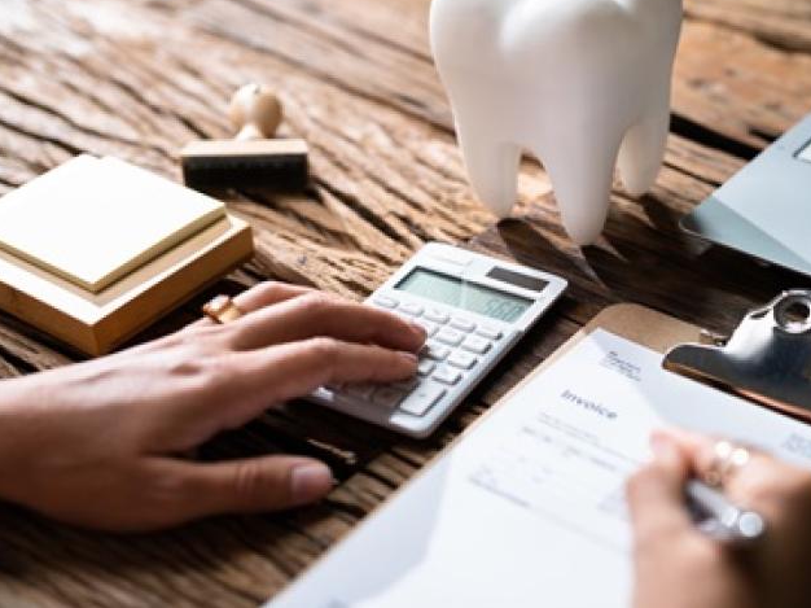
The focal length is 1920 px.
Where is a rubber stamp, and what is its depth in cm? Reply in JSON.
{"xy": [249, 149], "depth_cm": 102.8}
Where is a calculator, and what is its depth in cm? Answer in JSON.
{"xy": [454, 331], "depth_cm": 88.4}
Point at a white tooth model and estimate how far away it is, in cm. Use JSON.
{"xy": [560, 65], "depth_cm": 88.7}
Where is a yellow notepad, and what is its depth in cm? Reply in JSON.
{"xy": [97, 219], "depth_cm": 92.0}
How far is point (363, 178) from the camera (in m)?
1.051
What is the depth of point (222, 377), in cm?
80.9
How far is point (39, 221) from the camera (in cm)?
91.8
